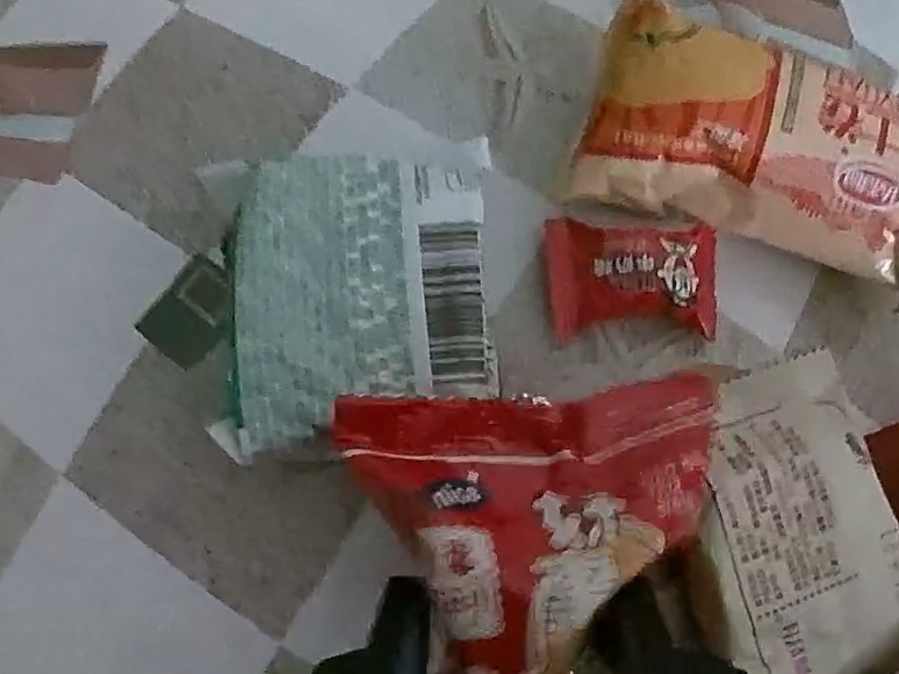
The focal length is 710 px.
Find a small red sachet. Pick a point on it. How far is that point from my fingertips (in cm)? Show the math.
Where the fingertips would meet: at (510, 601), depth ~ 13.1 cm
Small red sachet: at (632, 280), depth ~ 15.8 cm
Ahead = object depth - fingertip depth = 15.8 - 13.1 = 2.7 cm
Right of the fingertips ~ 2.7 cm
Down from the fingertips ~ -6.5 cm
Distance = sqrt(ahead**2 + right**2 + down**2) = sqrt(2.7**2 + 2.7**2 + (-6.5)**2) = 7.5 cm
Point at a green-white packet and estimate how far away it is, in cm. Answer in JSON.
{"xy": [342, 315], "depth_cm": 13.3}
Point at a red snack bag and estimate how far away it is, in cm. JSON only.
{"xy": [551, 501], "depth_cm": 12.1}
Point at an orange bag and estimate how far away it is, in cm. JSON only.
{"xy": [748, 129], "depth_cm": 14.6}
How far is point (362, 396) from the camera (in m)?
0.12
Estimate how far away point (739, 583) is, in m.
0.14
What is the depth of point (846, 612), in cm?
14.3
